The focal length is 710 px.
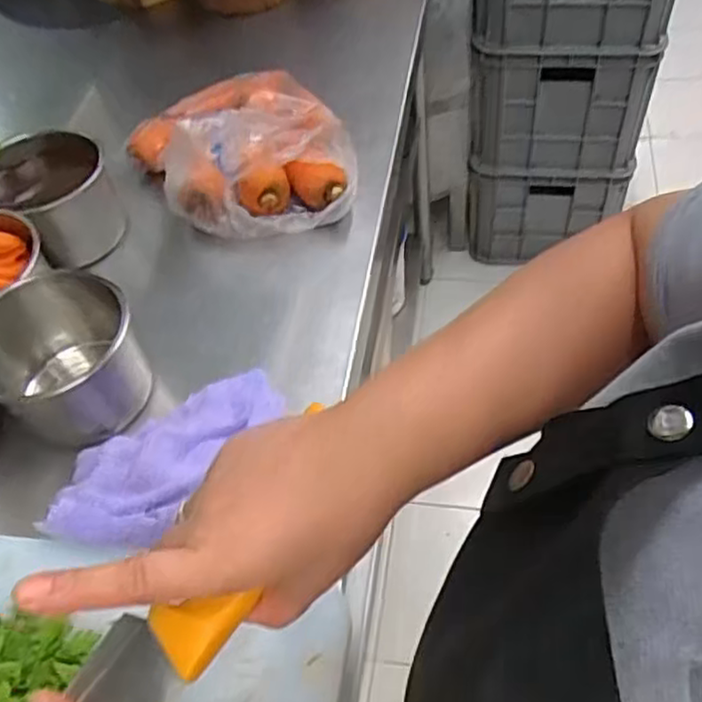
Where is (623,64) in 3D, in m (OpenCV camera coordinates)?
(0.529, -0.557, 1.317)

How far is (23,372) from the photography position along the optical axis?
57.6 cm

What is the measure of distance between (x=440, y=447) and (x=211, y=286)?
0.396 metres

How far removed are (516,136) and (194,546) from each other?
51.68 inches

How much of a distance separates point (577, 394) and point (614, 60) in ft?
3.906

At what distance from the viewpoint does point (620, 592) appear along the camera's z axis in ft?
0.743

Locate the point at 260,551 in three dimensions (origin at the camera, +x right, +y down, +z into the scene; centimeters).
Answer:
(-3.9, 8.8, 32.1)

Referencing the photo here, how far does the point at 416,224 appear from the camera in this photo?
1570mm

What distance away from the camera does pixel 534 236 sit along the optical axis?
1682mm

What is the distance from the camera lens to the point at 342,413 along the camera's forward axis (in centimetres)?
34.0

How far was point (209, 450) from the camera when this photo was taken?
21.45 inches

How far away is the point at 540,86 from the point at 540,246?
45.9cm

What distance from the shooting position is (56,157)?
67.8cm

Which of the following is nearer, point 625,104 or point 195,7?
point 195,7

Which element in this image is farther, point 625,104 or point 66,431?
point 625,104

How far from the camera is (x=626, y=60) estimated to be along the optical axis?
131.2cm

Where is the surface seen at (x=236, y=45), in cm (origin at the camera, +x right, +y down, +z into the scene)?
(-16.2, -43.7, 101.4)

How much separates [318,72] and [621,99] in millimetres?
632

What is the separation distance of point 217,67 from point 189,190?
0.445m

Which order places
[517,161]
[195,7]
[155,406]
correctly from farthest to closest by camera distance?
[517,161] > [195,7] > [155,406]

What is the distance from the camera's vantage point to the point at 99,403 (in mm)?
566

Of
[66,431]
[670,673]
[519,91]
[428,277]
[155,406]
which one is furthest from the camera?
[428,277]

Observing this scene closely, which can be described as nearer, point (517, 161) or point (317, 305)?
point (317, 305)
